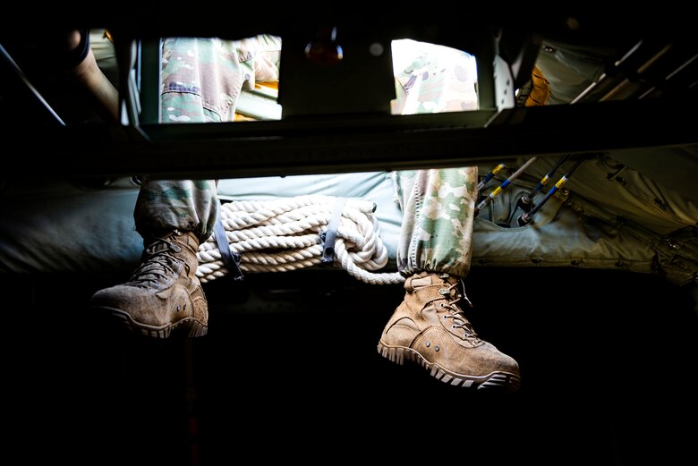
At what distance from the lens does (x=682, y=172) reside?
1.59m

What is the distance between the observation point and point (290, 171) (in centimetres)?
108

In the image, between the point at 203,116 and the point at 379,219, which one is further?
the point at 379,219

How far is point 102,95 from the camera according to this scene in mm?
1464

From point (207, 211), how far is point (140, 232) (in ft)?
0.58

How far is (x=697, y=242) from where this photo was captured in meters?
1.95

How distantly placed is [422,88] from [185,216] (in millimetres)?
749

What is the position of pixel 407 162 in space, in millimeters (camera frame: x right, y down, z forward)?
(107, -129, 1058)

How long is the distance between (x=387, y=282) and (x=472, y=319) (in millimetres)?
982

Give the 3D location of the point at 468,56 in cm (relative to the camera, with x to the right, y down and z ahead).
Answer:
(34, -51, 167)

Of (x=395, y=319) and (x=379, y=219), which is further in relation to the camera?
(x=379, y=219)

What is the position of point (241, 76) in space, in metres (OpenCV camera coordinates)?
(-0.31, -0.45, 1.67)

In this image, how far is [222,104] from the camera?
1604mm

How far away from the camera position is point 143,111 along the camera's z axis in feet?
3.33

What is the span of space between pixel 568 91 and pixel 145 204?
1.12m

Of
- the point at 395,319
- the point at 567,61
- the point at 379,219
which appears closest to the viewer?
the point at 567,61

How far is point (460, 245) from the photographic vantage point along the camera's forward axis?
5.17ft

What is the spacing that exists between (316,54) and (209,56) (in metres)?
0.79

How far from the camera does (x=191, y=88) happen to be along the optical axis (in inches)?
58.9

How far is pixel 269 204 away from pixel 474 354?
2.68 feet

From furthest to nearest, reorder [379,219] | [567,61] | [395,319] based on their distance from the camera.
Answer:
[379,219]
[395,319]
[567,61]

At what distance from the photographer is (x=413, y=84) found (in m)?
1.71
